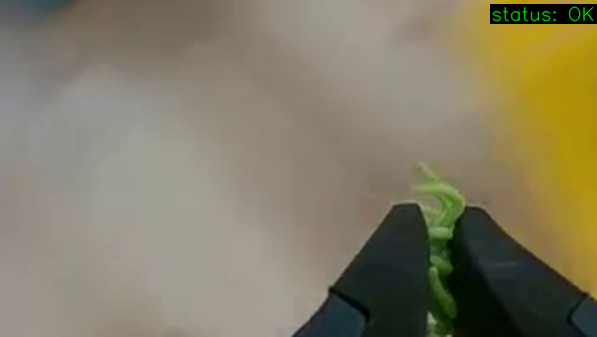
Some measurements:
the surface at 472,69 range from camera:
241 millimeters.
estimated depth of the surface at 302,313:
243 millimeters.
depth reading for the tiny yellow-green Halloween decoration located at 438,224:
101 millimeters.
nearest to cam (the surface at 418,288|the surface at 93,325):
The surface at 418,288.
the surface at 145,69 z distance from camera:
271 millimeters.
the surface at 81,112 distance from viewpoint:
274 millimeters.
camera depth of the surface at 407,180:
241 millimeters.
